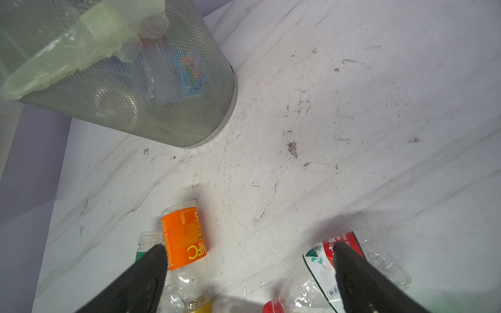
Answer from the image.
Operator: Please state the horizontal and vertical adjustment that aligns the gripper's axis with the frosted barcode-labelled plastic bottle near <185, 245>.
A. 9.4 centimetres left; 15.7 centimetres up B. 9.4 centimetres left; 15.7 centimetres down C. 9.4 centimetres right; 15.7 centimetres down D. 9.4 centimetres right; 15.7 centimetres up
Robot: B
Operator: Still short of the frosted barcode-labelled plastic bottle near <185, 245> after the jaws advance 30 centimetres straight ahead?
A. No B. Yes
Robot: A
